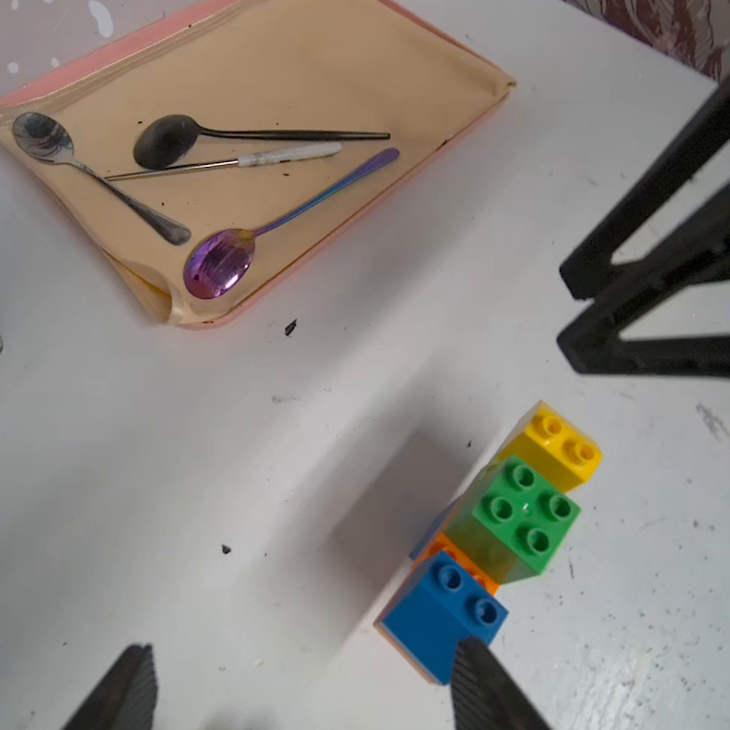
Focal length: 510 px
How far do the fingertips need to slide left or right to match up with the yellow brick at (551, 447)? Right by 11.0 cm.
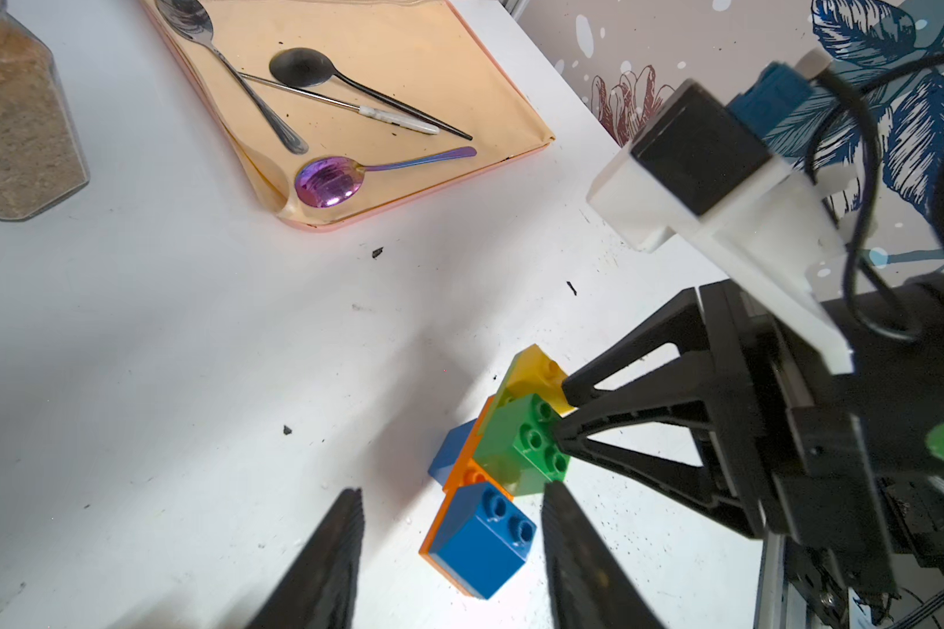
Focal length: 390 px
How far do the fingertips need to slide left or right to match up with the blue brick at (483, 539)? Right by 1.4 cm.
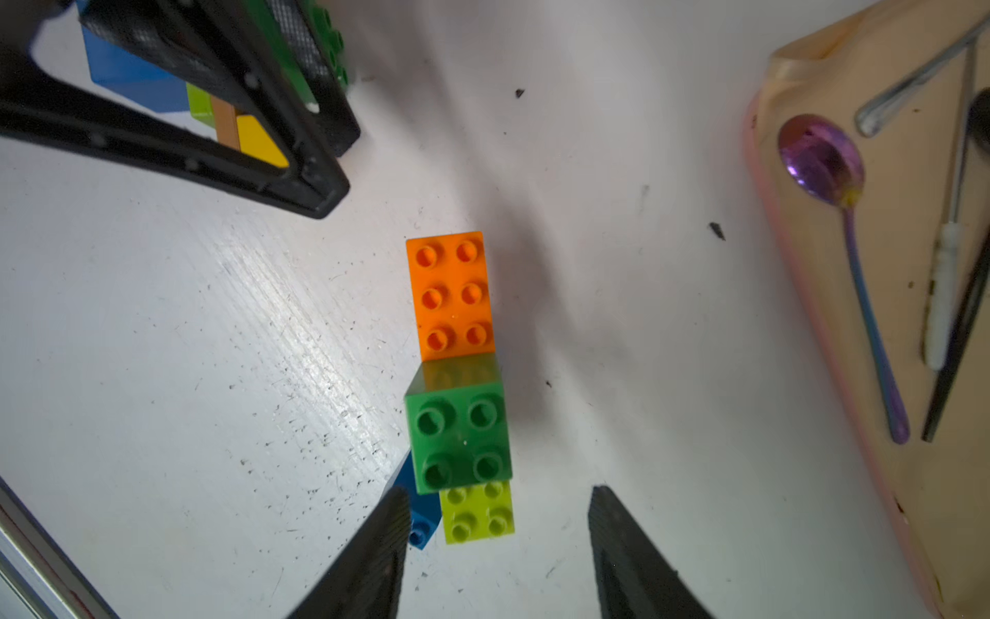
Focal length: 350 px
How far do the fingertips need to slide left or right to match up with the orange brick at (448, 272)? Left by 2.0 cm.
